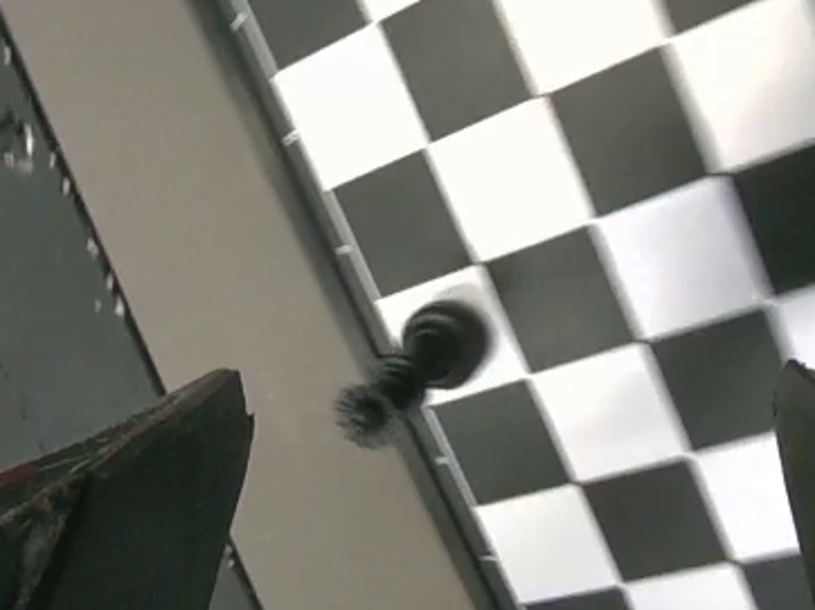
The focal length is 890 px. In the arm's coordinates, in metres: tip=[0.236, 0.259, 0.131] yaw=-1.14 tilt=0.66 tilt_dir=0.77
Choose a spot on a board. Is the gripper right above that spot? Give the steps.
Board: at (723, 50)
Going straight down, the gripper lands at: (606, 261)
Gap right in the picture ≈ 0.029 m
Gap up in the picture ≈ 0.055 m
Picture right, in the arm's axes = (cos(yaw), sin(yaw)) = (cos(-1.14), sin(-1.14)) = (0.418, -0.909)
Picture up, in the arm's axes = (-sin(yaw), cos(yaw)) = (0.909, 0.418)
Move = gap right × picture right + gap up × picture up = 0.029 × (0.418, -0.909) + 0.055 × (0.909, 0.418) = (0.062, -0.003) m
Target = tip + move = (0.236, 0.259) + (0.062, -0.003) = (0.298, 0.256) m
Distance to move = √(0.062² + (-0.003)²) = 0.062 m
Lined up (within 0.02 m)? 0.062 ≥ 0.02, so no
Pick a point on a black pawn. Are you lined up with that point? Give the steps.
Black pawn: at (442, 352)
Going straight down, the gripper lands at: (606, 261)
Gap right in the picture ≈ -0.043 m
Gap up in the picture ≈ -0.026 m
Picture right, in the arm's axes = (cos(yaw), sin(yaw)) = (cos(-1.14), sin(-1.14)) = (0.418, -0.909)
Picture up, in the arm's axes = (-sin(yaw), cos(yaw)) = (0.909, 0.418)
Move = gap right × picture right + gap up × picture up = -0.043 × (0.418, -0.909) + (-0.026) × (0.909, 0.418) = (-0.042, 0.028) m
Target = tip + move = (0.236, 0.259) + (-0.042, 0.028) = (0.194, 0.287) m
Distance to move = √((-0.042)² + 0.028²) = 0.050 m
Lined up (within 0.02 m)? 0.050 ≥ 0.02, so no
